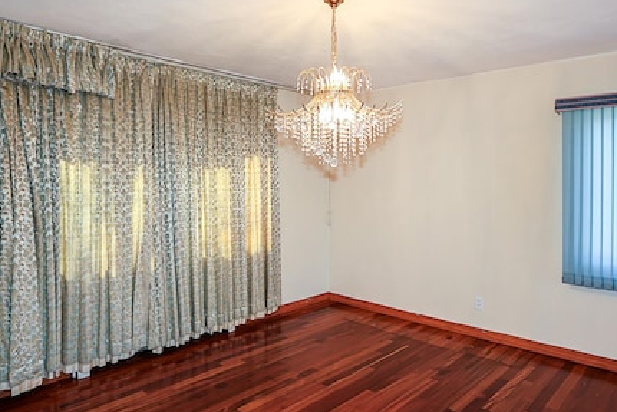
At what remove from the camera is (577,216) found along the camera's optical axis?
359cm

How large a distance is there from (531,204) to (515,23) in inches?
64.9

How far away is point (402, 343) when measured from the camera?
13.3 feet

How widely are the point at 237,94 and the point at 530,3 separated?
2.67m

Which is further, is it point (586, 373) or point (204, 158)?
point (204, 158)

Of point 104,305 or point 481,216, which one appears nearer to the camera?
point 104,305

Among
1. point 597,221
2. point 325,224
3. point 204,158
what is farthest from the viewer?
point 325,224

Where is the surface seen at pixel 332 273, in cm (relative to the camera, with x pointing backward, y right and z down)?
(-552, 29, 83)

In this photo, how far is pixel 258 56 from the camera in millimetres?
3691

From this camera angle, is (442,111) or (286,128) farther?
(442,111)

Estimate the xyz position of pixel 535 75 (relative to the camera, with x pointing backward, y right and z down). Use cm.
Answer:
(-382, 193, -110)

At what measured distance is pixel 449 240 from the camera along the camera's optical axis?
4.42 metres

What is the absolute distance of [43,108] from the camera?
10.5 feet

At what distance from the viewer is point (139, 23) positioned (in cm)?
297

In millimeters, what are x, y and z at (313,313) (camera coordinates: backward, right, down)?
(-5026, 60, 1208)

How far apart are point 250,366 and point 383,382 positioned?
1.07 meters

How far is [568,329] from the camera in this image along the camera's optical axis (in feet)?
12.1

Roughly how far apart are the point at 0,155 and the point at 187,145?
54.7 inches

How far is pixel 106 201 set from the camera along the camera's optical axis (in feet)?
11.6

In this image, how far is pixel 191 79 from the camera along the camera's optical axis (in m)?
4.05

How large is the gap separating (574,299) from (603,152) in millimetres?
1205

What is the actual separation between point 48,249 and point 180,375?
1.32 metres

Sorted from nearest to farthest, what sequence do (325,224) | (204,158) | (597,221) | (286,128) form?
1. (286,128)
2. (597,221)
3. (204,158)
4. (325,224)
